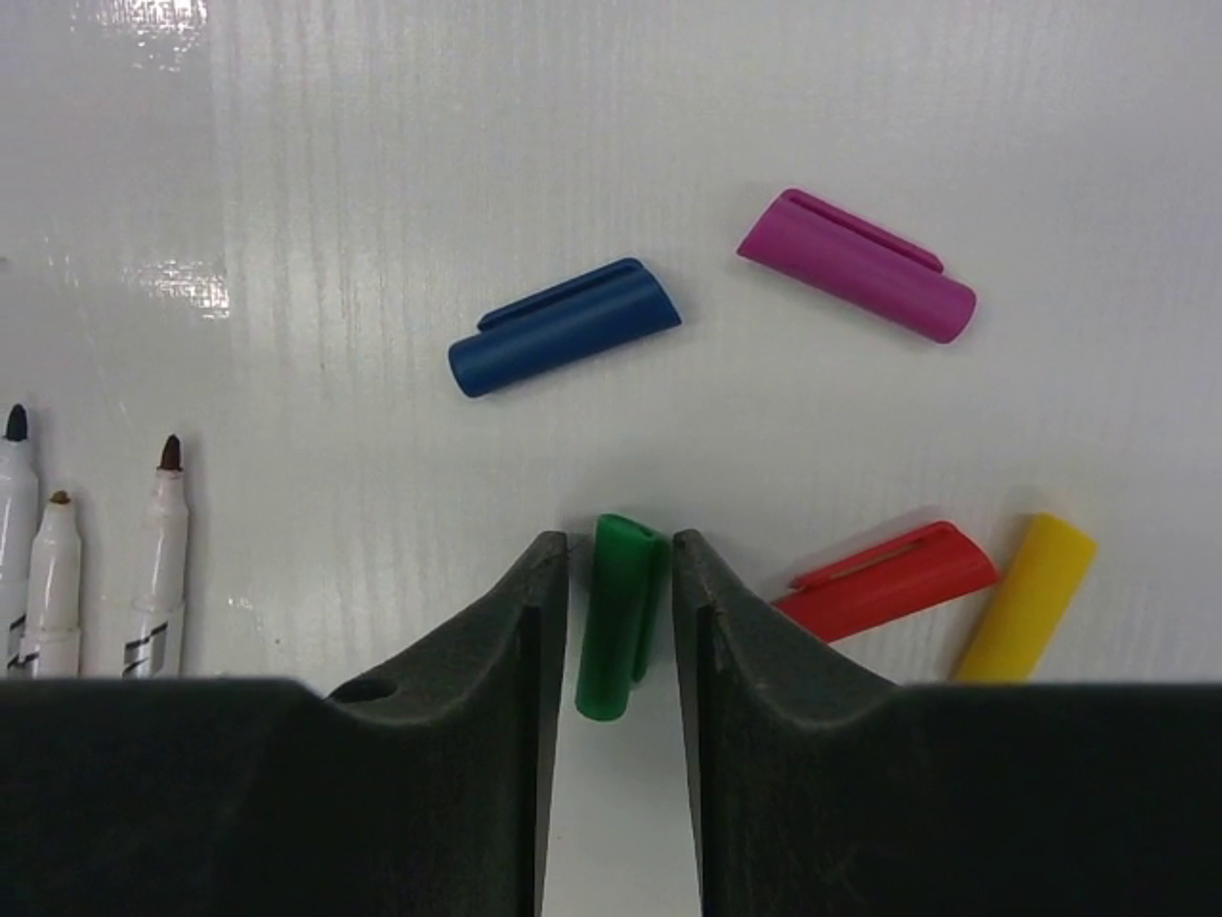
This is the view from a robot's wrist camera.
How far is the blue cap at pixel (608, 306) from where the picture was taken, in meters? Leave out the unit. 0.132
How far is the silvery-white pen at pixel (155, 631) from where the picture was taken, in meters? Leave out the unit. 0.150
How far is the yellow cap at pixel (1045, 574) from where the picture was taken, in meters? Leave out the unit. 0.140
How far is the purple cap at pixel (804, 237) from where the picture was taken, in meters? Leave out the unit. 0.126
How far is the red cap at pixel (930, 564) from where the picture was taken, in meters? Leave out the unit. 0.140
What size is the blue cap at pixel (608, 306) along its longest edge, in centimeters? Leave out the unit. 4.0
